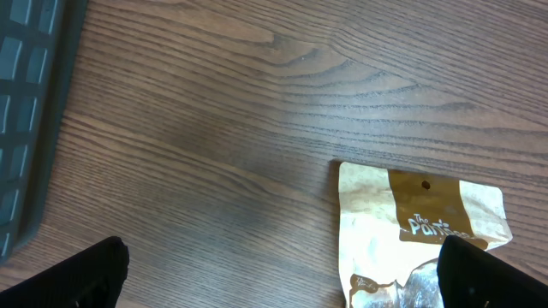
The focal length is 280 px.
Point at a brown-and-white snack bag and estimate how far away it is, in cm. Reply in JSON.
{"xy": [406, 209], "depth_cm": 24.2}
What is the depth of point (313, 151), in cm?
25.4
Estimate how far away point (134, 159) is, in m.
0.26
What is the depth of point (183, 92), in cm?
24.9
